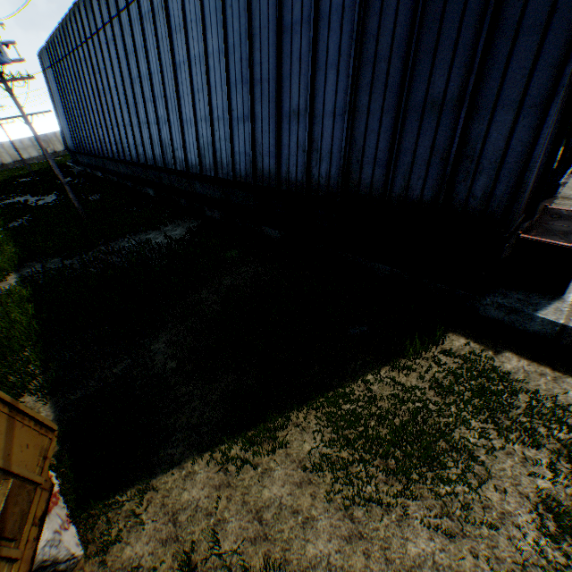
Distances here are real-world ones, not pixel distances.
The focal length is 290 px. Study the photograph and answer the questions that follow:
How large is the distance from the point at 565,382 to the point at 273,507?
5898 mm

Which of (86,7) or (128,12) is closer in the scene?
(128,12)

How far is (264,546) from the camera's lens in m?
4.23

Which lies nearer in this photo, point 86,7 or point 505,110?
point 505,110

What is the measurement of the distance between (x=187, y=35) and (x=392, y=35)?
969 cm

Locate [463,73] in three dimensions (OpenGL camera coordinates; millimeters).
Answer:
(3591, 4297, -5789)

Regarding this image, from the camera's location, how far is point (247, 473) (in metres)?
5.06

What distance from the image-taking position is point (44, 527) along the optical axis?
161 inches

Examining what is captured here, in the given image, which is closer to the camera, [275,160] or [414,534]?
[414,534]

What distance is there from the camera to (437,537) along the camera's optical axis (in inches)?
159

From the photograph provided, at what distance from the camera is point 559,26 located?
4.71m

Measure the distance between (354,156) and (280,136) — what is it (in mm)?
3155

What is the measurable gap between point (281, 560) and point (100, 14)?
86.6ft

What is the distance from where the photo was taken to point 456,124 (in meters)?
6.13

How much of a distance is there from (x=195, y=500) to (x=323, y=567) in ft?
7.38

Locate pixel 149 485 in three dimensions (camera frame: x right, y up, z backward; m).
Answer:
(-2.44, -3.58, -5.13)

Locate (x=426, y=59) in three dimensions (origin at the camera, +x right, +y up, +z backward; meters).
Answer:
(3.03, 4.88, -6.16)

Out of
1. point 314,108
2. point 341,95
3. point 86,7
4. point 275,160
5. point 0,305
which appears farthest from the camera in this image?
point 86,7

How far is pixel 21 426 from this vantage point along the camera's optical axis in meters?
4.33

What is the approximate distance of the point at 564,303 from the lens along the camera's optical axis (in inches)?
245

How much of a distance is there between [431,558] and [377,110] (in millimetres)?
8798

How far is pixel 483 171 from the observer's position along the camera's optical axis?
6035mm

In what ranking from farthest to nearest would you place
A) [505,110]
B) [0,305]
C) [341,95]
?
[0,305] → [341,95] → [505,110]
